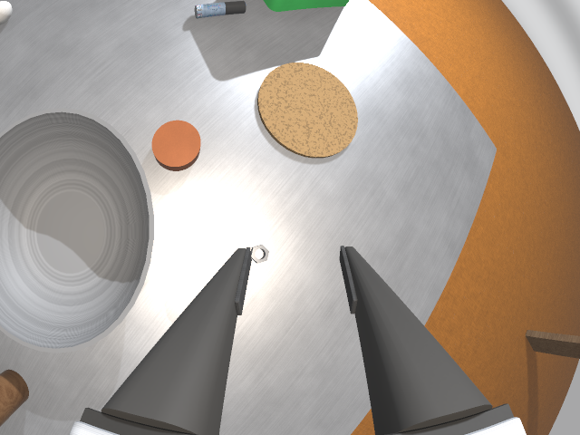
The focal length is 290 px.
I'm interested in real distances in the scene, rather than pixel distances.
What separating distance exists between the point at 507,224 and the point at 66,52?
2.061 meters

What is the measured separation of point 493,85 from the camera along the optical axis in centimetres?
166.2

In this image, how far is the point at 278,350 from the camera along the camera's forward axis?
8.69 inches

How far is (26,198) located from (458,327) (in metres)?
1.625

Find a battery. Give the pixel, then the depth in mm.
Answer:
(219,9), 224 mm

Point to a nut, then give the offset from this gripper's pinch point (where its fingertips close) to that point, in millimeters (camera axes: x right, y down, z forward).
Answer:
(265, 252), offset (-22, 11, 93)

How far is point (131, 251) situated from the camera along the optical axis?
17.6cm

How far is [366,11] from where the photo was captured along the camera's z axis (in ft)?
0.996

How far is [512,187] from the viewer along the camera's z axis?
1556 millimetres

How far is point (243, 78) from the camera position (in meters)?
0.237

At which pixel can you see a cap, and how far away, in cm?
(176, 145), 20.0 cm

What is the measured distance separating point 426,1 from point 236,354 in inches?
94.07

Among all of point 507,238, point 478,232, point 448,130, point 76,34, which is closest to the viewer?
point 76,34

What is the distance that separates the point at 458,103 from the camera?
0.338 metres

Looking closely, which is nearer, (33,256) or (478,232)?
(33,256)

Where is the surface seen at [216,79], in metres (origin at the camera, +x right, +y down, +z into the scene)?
(-0.065, -0.121, 0.228)

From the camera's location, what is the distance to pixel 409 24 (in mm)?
1398

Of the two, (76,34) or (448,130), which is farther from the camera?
(448,130)

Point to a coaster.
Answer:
[307, 110]

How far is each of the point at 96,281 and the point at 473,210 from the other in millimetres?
408

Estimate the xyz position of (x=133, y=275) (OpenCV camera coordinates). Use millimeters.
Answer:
(-101, 37, 165)

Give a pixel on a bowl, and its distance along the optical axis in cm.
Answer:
(70,229), 17.4 cm
